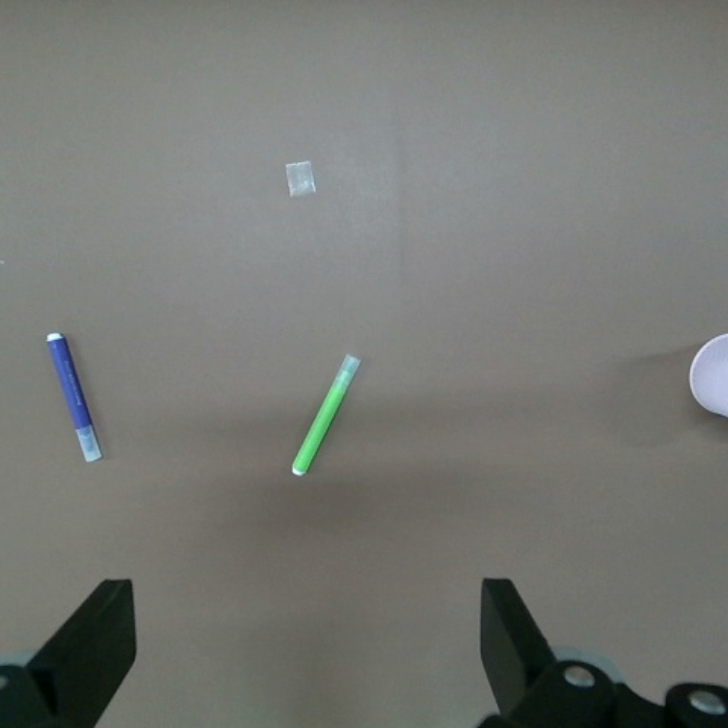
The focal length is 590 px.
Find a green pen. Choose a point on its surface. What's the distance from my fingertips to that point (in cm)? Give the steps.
Where the fingertips would meet: at (309, 592), depth: about 16.4 cm
Green pen: at (332, 401), depth: about 58.1 cm
Ahead = object depth - fingertip depth = 58.1 - 16.4 = 41.7 cm
Right of the fingertips: about -0.3 cm
Down from the fingertips: about -3.2 cm
Straight-line distance = sqrt(ahead^2 + right^2 + down^2) = sqrt(41.7^2 + (-0.3)^2 + (-3.2)^2) = 41.8 cm
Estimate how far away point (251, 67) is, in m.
0.530
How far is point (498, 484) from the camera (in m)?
0.596
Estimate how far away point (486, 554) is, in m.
0.608
